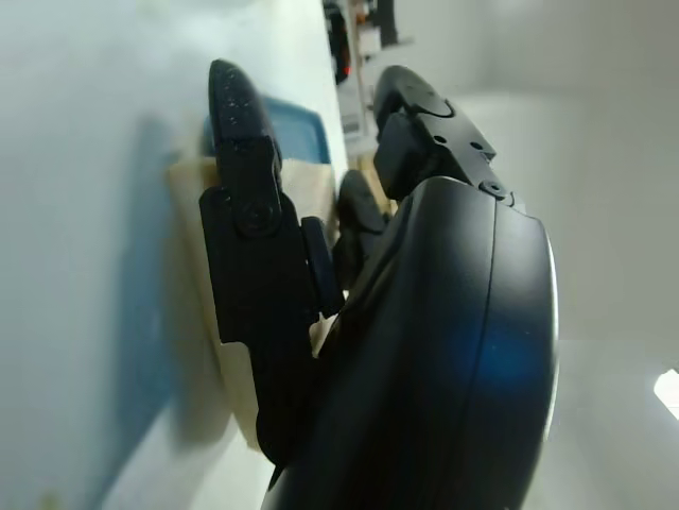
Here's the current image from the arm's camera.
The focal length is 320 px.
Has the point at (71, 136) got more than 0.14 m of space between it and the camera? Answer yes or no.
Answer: No
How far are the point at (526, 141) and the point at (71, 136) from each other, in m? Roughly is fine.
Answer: 4.30 m
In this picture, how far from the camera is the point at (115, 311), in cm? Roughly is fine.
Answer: 7 cm
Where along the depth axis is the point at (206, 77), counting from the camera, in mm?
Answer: 128 mm
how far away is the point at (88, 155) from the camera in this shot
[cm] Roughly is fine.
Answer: 7 cm
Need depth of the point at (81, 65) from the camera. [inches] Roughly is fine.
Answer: 3 in
